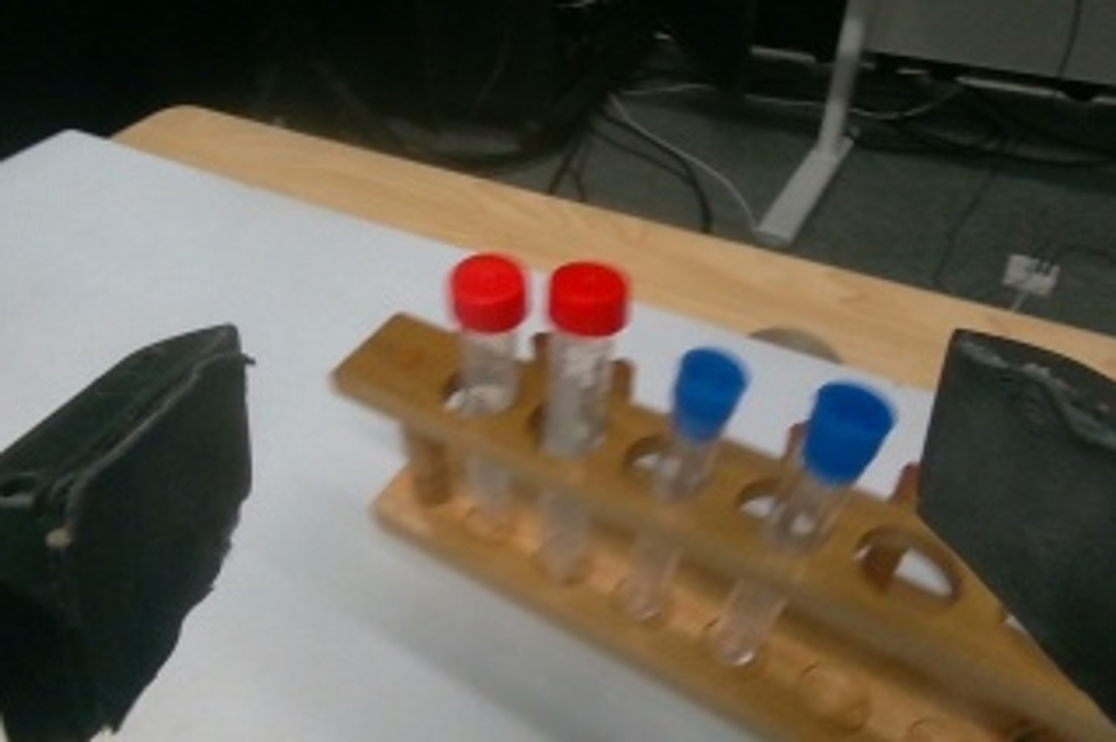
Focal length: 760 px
For a narrow frame that holds only half the photo, right or left, which half should go in so the part of the wooden rack at pixel x=925, y=659 is excluded?
a. right
b. left
b
If the blue cap at pixel x=848, y=425 is going to bump into the red cap at pixel x=488, y=285 by moving sideways, it has to move which way in the picture, left or right?
a. left
b. right
a
In the camera image, is it false that the red cap at pixel x=488, y=285 isn't on the blue cap at pixel x=848, y=425's right?
a. no
b. yes
a
